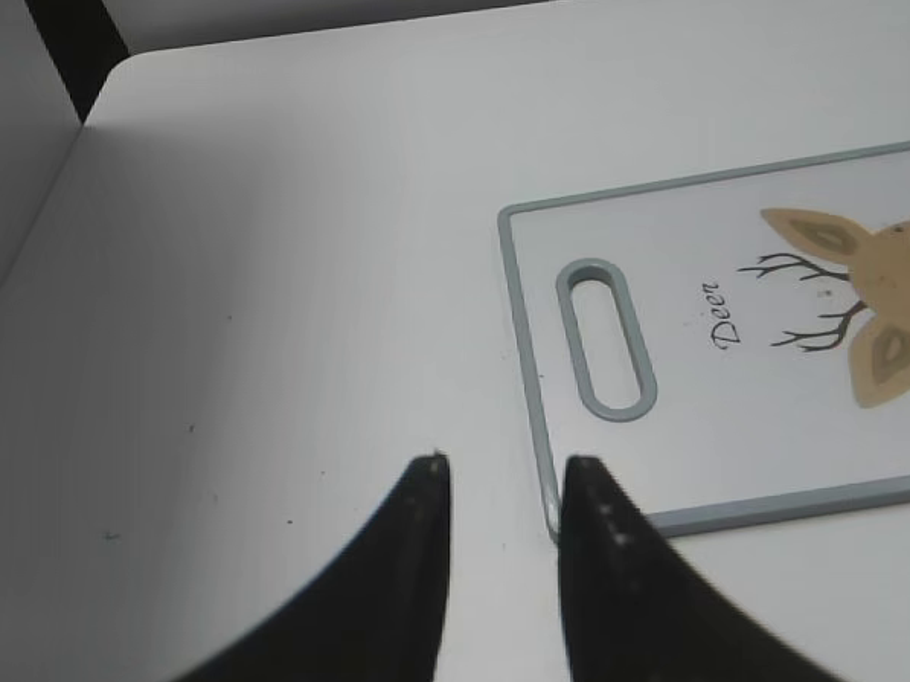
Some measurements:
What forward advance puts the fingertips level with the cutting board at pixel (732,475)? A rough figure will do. 20 cm
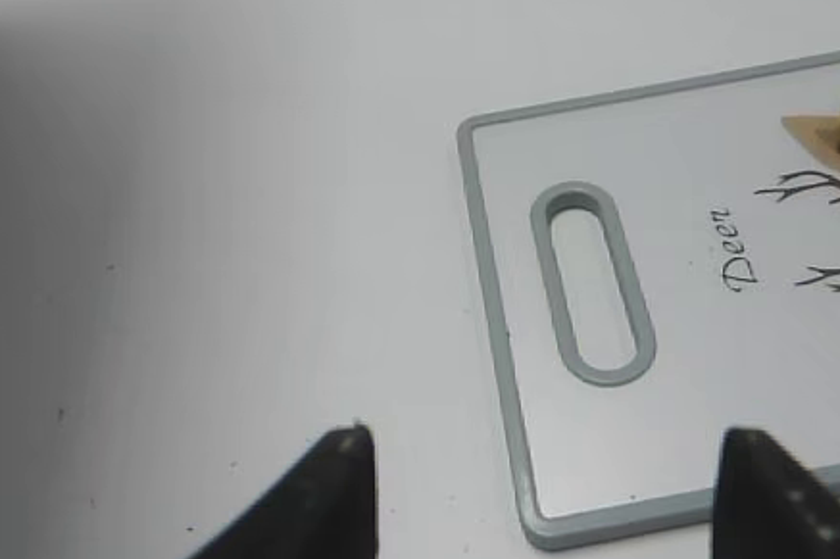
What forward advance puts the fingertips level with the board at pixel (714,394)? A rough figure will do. 23 cm
